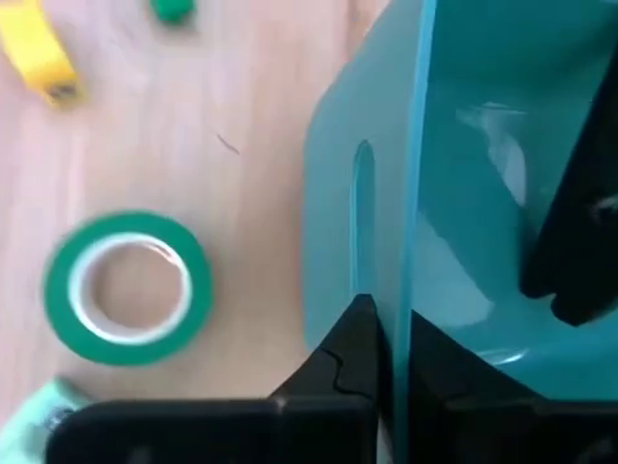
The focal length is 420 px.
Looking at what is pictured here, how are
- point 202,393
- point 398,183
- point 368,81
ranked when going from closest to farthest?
point 398,183, point 368,81, point 202,393

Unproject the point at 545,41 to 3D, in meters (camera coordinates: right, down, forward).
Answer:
(0.103, -0.083, 0.175)

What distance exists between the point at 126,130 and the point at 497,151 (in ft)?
0.598

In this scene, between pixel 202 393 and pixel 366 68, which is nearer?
pixel 366 68

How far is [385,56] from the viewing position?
9.6 centimetres

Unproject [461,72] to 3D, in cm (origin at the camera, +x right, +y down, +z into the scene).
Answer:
(7.2, -7.5, 19.4)

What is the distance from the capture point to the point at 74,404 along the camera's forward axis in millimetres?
172

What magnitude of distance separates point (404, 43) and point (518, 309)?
182mm

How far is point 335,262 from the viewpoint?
0.133m

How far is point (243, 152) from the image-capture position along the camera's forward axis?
0.680 feet

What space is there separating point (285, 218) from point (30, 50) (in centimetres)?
12.2

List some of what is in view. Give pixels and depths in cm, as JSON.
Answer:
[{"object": "green tape", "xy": [126, 286], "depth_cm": 18.3}]

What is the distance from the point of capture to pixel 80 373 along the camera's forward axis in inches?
7.16

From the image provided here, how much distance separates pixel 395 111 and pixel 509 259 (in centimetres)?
16.4

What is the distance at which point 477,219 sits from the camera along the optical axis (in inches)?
8.37

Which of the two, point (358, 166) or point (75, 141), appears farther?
point (75, 141)

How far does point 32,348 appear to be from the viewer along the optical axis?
7.01 inches

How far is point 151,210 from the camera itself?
0.637 ft
